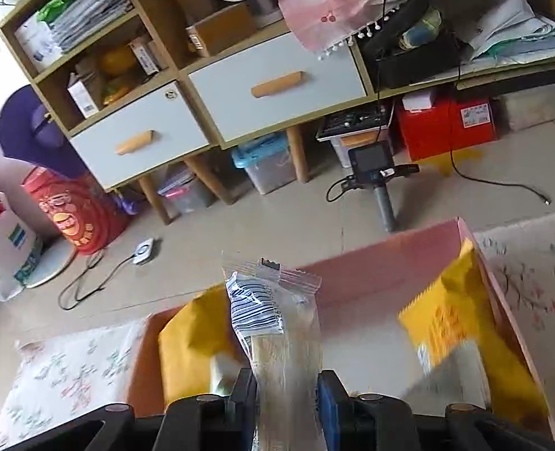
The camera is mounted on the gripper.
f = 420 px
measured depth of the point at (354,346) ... 274 millimetres.
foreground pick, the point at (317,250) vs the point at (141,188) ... The point at (317,250).
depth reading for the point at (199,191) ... 1184 millimetres.
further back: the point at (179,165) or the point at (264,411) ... The point at (179,165).
